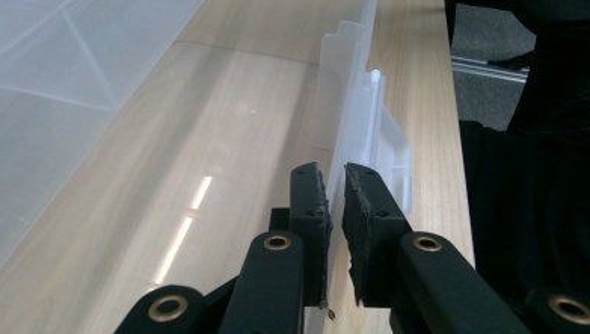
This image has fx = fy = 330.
Prompt: Can you tell if pixel (515, 179) is closer to the camera than pixel (503, 109)? (Y/N)
Response: Y.

Prompt: Which is nearer to us in this shot, pixel (74, 49) or pixel (371, 316)?
Response: Pixel (371, 316).

Prompt: What is the distance between the camera and pixel (417, 53)?
Response: 31.0cm.

Prompt: What's the z-distance of pixel (193, 35) from the camera?
Response: 31.4cm.

Prompt: What distance separates pixel (471, 173) from the camera?
Response: 32.5cm.

